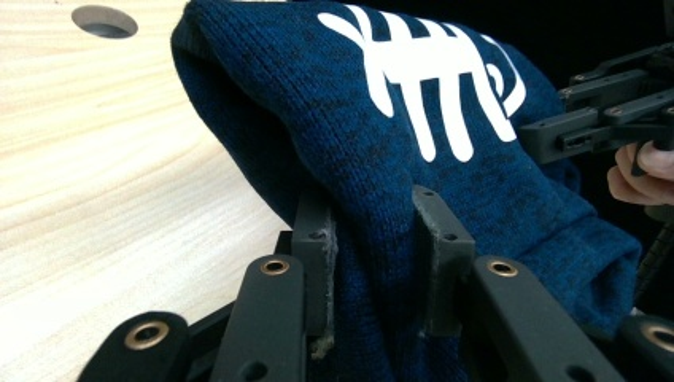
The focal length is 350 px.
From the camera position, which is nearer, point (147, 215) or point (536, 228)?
point (536, 228)

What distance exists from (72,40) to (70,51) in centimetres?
1.5

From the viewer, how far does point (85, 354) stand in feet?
0.55

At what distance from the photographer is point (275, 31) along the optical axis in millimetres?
80

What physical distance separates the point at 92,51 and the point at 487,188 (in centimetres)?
32.2

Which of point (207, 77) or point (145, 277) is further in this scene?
point (145, 277)

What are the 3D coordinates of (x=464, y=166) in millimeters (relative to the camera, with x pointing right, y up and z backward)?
(52, 10, -141)

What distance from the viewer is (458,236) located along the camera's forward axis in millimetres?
75

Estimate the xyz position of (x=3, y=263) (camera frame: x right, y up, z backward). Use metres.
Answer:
(-0.171, -0.037, -0.177)

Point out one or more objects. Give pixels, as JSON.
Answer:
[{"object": "blue knit", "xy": [414, 144]}]

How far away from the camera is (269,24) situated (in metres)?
0.08

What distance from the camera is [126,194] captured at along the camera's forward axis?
0.734 feet

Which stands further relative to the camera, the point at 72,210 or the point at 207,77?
the point at 72,210

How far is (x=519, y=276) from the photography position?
0.07 m

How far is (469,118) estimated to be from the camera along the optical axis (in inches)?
5.91

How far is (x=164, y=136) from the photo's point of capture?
0.26 metres

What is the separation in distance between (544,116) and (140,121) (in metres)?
0.28
